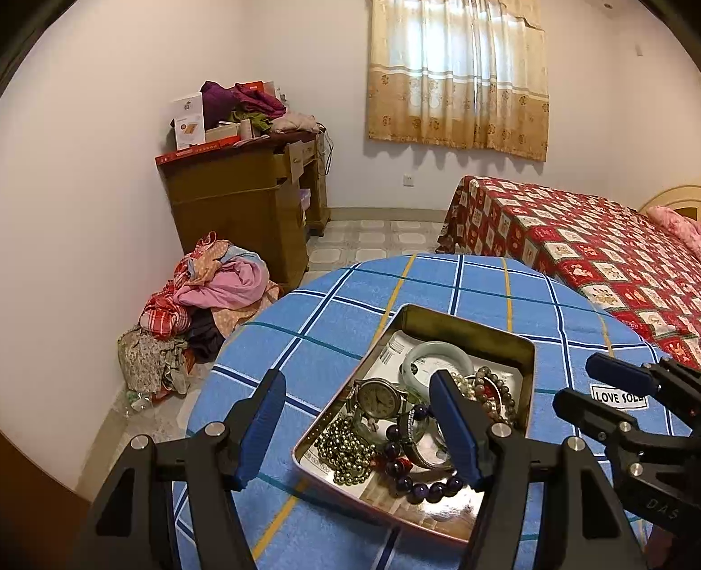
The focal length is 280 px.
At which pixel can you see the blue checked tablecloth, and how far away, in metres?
[353,298], 0.359 metres

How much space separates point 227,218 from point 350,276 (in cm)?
96.4

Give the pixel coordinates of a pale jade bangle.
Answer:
(437, 352)

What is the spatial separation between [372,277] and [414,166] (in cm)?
196.2

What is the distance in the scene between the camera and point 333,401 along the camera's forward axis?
0.193 metres

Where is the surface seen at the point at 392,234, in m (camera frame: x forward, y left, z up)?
(2.070, -0.320, 0.388)

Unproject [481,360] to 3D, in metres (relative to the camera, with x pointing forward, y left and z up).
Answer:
(0.264, -0.140, -0.079)

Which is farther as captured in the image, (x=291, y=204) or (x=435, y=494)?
(x=291, y=204)

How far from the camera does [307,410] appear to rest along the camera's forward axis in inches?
8.84

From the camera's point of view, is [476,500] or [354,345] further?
[354,345]

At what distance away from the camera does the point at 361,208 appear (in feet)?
7.531

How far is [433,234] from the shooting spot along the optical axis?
2060 mm

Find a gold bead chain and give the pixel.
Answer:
(348, 451)

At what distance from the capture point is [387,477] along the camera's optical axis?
173 millimetres

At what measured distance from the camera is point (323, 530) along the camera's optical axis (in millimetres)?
136

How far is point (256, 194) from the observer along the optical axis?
3.516 ft

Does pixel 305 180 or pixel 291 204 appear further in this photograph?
pixel 305 180

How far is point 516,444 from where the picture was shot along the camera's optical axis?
0.197 feet

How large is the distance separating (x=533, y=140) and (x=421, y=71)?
1.039 meters

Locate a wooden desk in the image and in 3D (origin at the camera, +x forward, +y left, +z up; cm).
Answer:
(246, 195), at (107.5, 44.2, 38.6)

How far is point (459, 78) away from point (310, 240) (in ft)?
5.662

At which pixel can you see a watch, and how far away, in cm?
(378, 399), 19.8 cm

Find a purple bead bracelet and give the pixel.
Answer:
(425, 487)
